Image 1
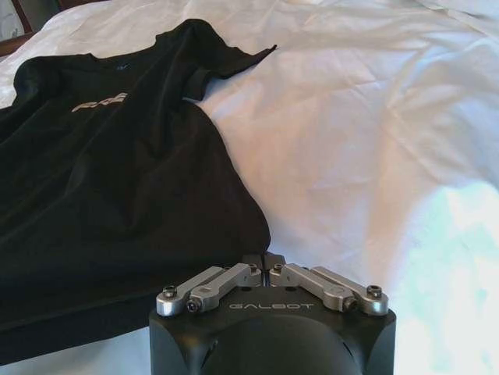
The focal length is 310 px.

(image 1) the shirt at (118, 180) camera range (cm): 33.4
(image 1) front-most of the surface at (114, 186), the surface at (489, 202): surface at (489, 202)
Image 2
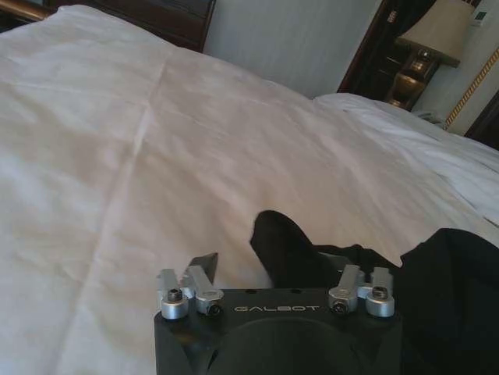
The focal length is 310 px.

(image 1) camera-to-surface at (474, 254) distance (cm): 22.3
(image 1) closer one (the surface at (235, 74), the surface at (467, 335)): surface at (467, 335)
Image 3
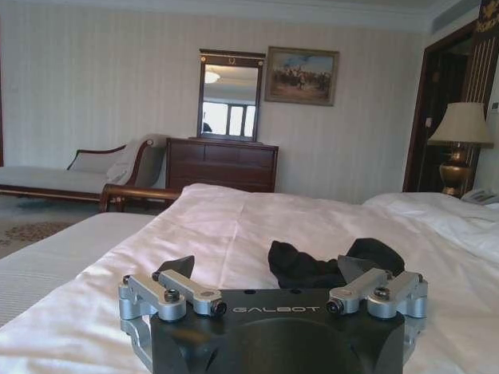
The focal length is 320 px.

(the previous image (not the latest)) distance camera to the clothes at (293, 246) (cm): 23.8
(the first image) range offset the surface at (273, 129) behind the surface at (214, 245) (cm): 9.8
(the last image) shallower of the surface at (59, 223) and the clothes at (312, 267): clothes at (312, 267)
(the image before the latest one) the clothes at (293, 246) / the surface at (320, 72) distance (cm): 339.7
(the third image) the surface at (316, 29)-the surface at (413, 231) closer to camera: surface at (413, 231)
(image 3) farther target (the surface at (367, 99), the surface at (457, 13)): surface at (367, 99)
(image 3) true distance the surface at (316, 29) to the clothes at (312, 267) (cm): 356.2
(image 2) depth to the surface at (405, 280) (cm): 26.7
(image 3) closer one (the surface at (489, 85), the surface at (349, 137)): surface at (489, 85)
